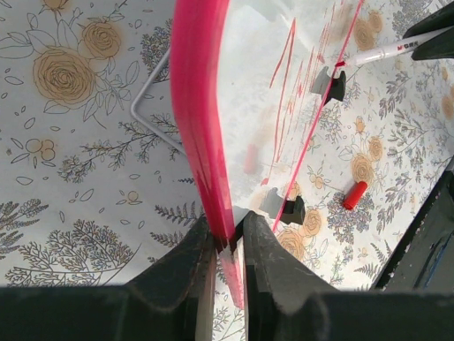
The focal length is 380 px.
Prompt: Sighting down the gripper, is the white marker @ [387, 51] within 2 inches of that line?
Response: No

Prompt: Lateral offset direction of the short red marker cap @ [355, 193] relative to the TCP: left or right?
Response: Right

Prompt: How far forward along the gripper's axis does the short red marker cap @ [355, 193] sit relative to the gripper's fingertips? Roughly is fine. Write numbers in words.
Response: Seven inches

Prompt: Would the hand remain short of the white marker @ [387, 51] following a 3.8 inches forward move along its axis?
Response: Yes

